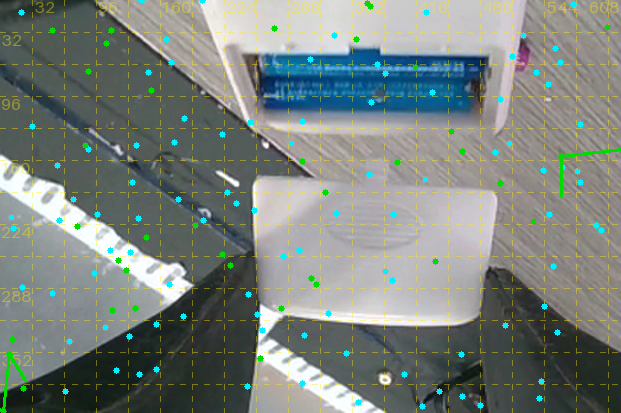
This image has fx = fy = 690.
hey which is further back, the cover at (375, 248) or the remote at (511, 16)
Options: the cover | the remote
the cover
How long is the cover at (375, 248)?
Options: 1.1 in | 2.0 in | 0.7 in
2.0 in
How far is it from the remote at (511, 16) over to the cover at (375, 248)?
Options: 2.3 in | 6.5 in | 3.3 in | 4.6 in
2.3 in
